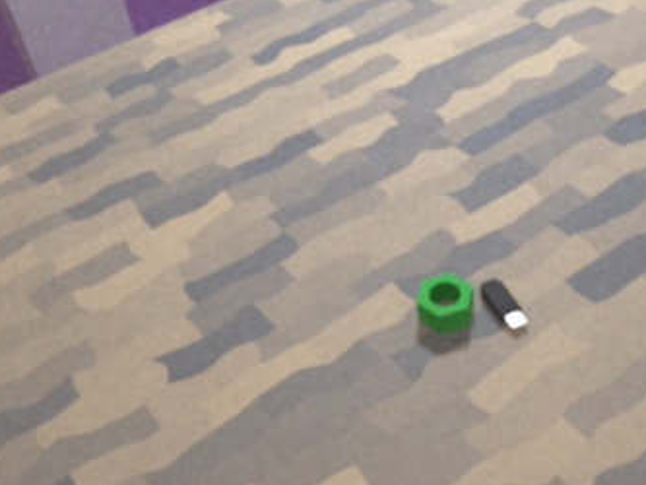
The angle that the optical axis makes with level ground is 44 deg.
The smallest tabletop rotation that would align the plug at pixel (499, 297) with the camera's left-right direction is 69 deg.
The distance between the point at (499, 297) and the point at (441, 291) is 44 mm.
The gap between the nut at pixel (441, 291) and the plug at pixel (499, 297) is 8 mm.
